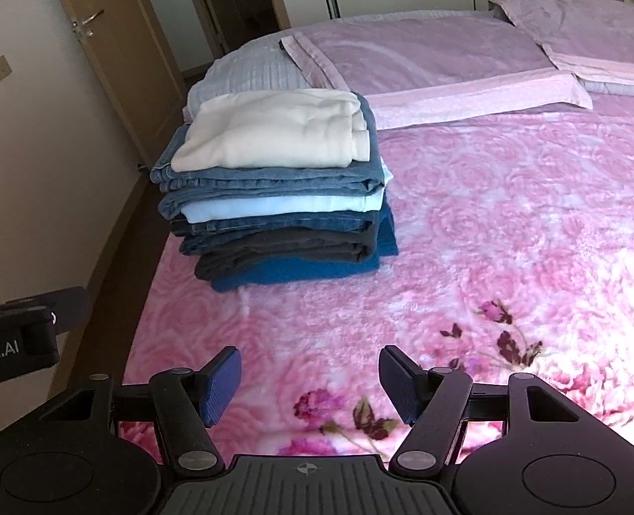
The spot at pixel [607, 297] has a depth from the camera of 17.3 inches.
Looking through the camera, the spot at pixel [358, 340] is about 18.9 inches away.
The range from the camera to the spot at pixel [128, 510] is 1.6 inches.
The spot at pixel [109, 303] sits 56.7 inches from the camera.
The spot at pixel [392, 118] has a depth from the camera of 30.2 inches.
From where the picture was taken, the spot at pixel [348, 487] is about 2.0 inches away.
